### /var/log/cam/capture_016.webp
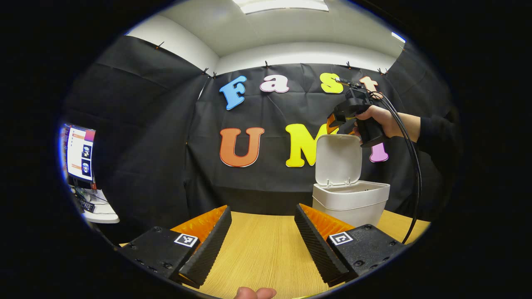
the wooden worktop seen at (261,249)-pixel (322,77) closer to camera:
the wooden worktop seen at (261,249)
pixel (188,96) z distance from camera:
80.9 cm
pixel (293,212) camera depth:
69.2 cm
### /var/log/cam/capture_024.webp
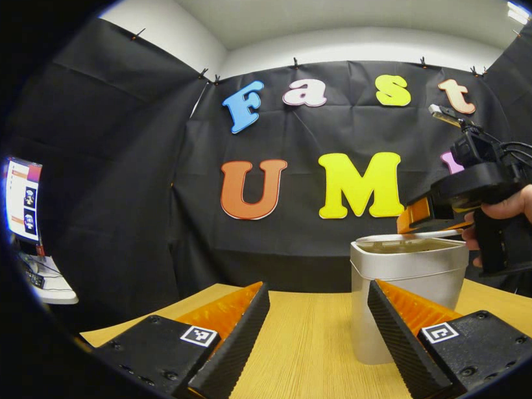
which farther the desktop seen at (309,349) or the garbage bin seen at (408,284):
the desktop
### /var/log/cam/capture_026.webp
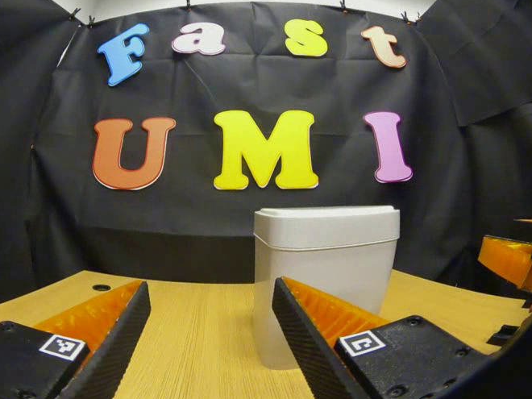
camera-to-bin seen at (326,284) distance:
29.4 cm
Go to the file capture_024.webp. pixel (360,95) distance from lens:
78.5 cm
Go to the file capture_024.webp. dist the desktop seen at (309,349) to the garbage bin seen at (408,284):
30.1 cm
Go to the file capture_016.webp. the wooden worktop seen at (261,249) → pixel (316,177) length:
35.5 cm
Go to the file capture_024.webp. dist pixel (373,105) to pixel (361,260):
84.5 cm
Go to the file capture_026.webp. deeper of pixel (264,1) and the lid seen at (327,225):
pixel (264,1)
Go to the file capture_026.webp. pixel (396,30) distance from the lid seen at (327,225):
123.2 cm
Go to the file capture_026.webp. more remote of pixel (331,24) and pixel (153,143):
pixel (331,24)
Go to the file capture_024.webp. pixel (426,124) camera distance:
65.6 cm
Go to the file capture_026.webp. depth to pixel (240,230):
78.3 cm
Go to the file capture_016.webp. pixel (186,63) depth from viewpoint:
71.1 cm
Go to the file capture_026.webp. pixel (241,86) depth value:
80.5 cm
